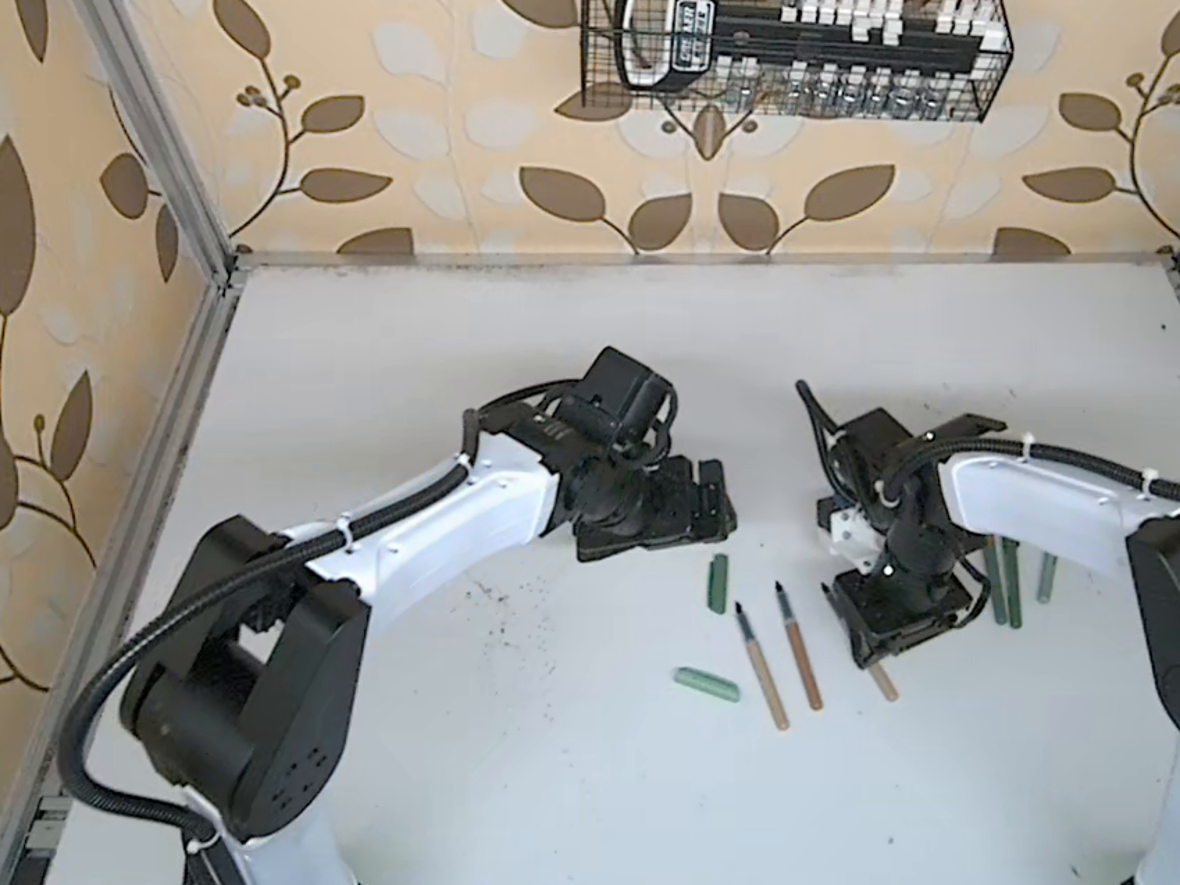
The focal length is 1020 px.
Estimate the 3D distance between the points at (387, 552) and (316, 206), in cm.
80.1
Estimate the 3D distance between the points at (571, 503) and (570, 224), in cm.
64.7
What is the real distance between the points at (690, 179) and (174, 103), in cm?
57.8
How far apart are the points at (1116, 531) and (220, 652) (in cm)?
47.2
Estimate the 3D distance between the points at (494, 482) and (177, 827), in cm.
23.7
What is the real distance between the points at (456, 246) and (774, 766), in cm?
72.2
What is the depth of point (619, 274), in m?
1.238
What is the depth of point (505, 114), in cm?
112.5
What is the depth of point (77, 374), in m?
1.011
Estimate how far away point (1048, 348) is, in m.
1.157
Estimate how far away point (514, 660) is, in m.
0.926
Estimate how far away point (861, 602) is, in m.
0.838
